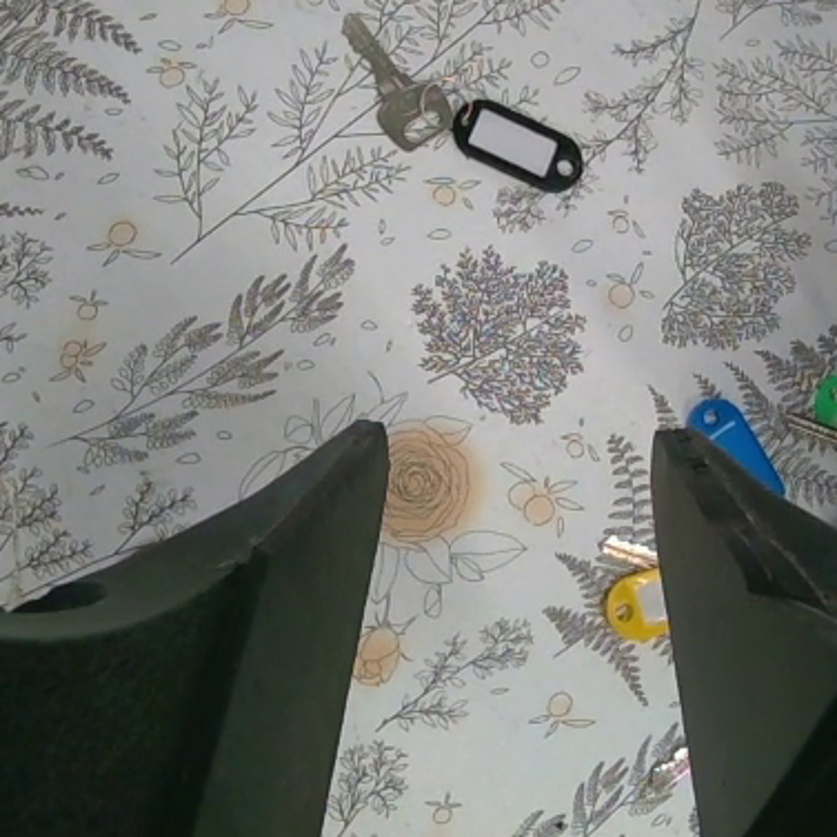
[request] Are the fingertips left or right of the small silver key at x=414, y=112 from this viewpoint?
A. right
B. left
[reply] A
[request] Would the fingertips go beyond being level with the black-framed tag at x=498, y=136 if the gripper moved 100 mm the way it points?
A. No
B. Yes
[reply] A
